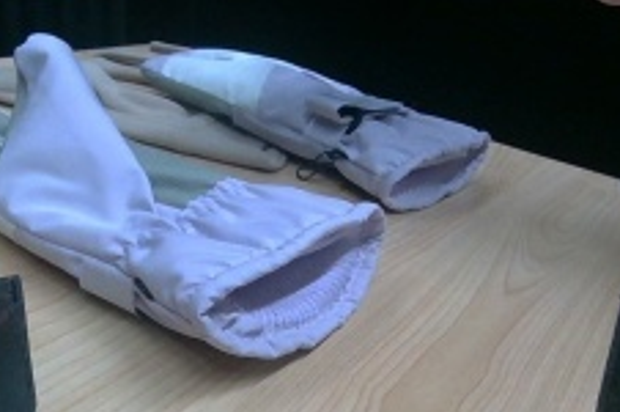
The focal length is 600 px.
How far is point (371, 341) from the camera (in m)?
0.228
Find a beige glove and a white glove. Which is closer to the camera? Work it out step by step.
Beige glove: pixel (152, 122), depth: about 39.0 cm
White glove: pixel (407, 152), depth: about 32.6 cm
Comparison: 32.6 < 39.0
Closer to the camera: white glove
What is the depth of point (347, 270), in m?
0.232
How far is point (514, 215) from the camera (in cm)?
35.2
